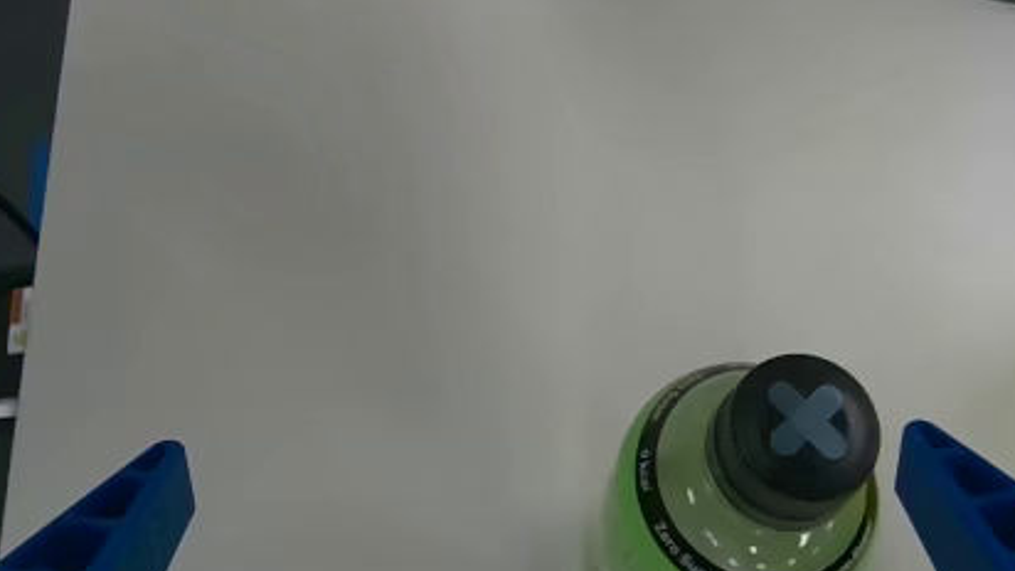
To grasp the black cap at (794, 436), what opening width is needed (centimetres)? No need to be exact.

Maybe 3 centimetres.

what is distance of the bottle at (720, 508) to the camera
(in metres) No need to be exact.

0.21 metres, roughly.

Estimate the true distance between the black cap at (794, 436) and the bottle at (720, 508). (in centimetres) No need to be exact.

Around 3 centimetres.

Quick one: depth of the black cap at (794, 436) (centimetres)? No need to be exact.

It's roughly 18 centimetres from the lens.

